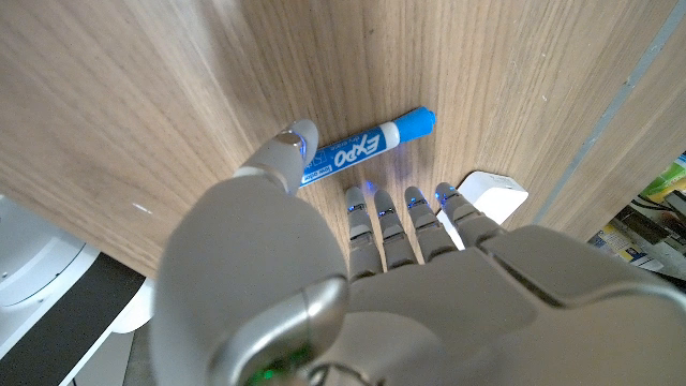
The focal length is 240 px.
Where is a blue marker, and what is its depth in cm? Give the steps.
Pixel: (364, 145)
Endpoints: (360, 133), (370, 156)
Size in the image = sqrt((370 - 360)^2 + (156 - 133)^2) = 25 px
Actual size ≈ 1.6 cm
Distance from the camera = focal length * actual size / size in the image = 240 * 1.6 / 25 = 15.4 cm
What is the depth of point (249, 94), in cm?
12.9
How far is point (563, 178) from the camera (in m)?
0.30
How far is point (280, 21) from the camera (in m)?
0.11
